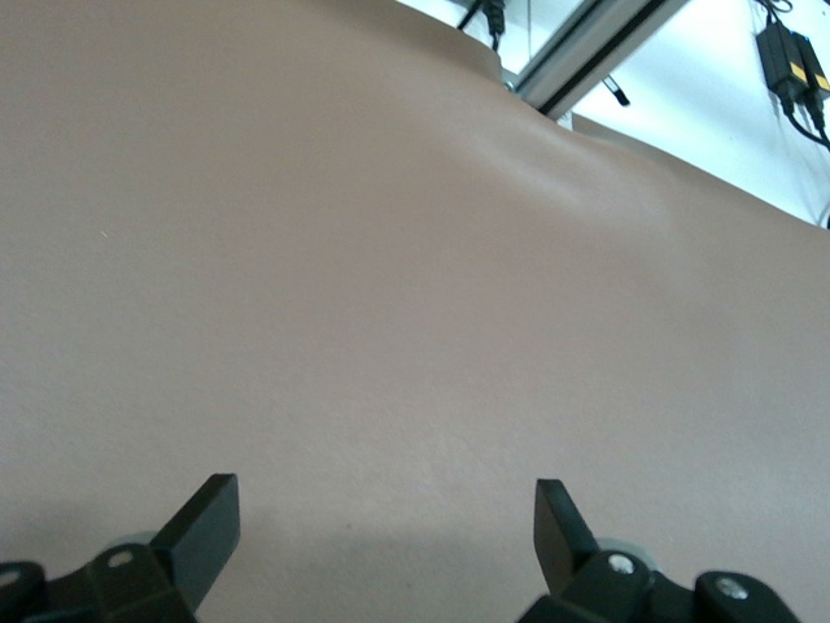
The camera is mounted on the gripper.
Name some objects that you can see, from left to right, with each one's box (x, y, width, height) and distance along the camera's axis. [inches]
1. aluminum profile beam: [515, 0, 172, 118], 13.6 in
2. black power adapter: [756, 21, 53, 91], 25.1 in

